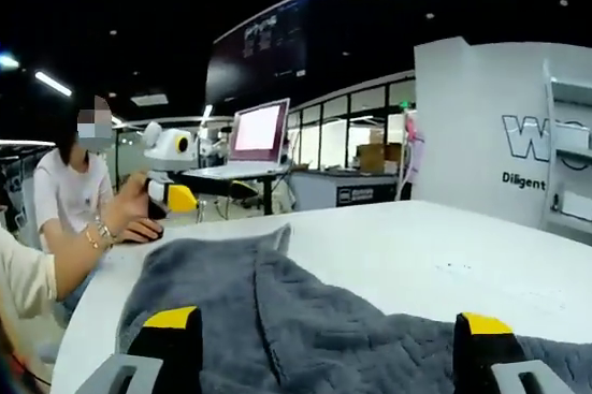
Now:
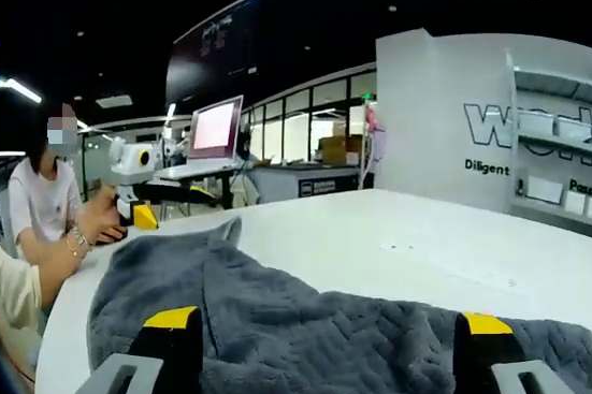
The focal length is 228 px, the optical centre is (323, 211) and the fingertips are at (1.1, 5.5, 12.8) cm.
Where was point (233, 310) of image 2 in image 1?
[296, 334]
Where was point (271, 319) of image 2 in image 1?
[336, 343]
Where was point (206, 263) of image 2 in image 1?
[258, 276]
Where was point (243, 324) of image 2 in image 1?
[306, 350]
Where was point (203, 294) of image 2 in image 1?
[258, 313]
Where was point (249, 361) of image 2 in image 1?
out of view
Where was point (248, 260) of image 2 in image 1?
[306, 275]
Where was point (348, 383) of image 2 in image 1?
out of view
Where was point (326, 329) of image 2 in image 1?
[395, 354]
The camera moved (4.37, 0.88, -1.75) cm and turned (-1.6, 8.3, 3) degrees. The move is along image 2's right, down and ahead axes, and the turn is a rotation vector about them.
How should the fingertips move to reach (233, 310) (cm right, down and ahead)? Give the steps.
In image 1: (296, 334)
Lens distortion: too large to triangulate
Estimated depth ≈ 19.7 cm
Right of the camera ≈ -8.9 cm
Down from the camera ≈ 9.8 cm
Offset = (right, down, depth) - fingertips = (-8.9, 9.8, 19.7) - (1.1, 5.5, 12.8) = (-10.0, 4.3, 6.9) cm
Would the fingertips close on that exact spot? no
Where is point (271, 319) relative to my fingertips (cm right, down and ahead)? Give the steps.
In image 1: (336, 343)
Lens distortion: too large to triangulate
Estimated depth ≈ 19.9 cm
Right of the camera ≈ -5.1 cm
Down from the camera ≈ 10.5 cm
Offset = (right, down, depth) - fingertips = (-5.1, 10.5, 19.9) - (1.1, 5.5, 12.8) = (-6.2, 5.0, 7.1) cm
Would the fingertips close on that exact spot? no
